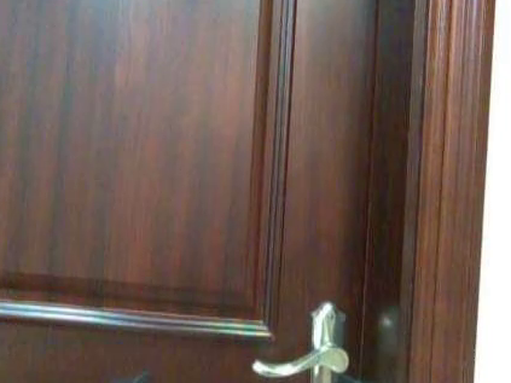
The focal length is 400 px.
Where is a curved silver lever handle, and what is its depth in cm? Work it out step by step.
Pixel: (331, 357)
Endpoints: (252, 366), (347, 357)
Span in pixels = sqrt((347 - 252)^2 + (366 - 357)^2) = 95 px
Actual span: about 12.4 cm
Depth = focal length * actual span / span in pixels = 400 * 12.4 / 95 = 52.2 cm
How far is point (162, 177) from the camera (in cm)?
51.3
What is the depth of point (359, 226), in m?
0.51
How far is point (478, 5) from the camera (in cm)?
41.2
